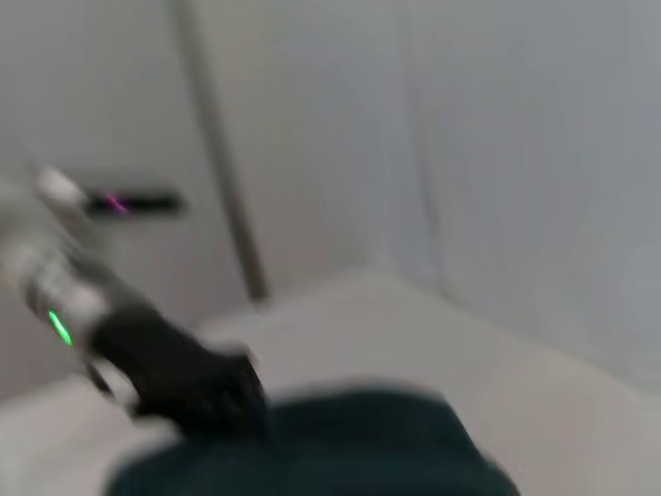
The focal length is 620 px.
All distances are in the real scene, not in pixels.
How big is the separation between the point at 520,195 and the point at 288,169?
490 mm

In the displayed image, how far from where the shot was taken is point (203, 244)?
1.16m

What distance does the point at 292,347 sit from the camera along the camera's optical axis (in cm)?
81.8

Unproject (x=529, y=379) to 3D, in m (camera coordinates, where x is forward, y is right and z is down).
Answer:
(0.672, 0.205, 0.139)

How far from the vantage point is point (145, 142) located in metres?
1.06

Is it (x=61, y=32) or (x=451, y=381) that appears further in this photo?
(x=61, y=32)

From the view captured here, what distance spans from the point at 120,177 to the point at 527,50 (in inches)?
28.50

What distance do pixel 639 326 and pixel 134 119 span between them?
2.668 ft

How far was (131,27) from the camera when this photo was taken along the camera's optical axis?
99.3 centimetres

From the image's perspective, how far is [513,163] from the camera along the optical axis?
0.66 metres

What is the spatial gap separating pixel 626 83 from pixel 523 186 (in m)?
0.16

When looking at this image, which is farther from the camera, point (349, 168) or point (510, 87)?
point (349, 168)

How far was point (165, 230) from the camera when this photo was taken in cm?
112.9

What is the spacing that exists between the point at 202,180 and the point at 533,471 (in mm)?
770

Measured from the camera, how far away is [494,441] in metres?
0.59

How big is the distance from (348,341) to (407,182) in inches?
8.74

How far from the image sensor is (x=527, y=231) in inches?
26.79

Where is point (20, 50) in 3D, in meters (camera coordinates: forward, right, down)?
(0.944, -0.474, -0.298)

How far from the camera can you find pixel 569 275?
25.78 inches

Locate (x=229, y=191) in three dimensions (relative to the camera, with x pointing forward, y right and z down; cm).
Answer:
(115.2, -19.8, -10.7)
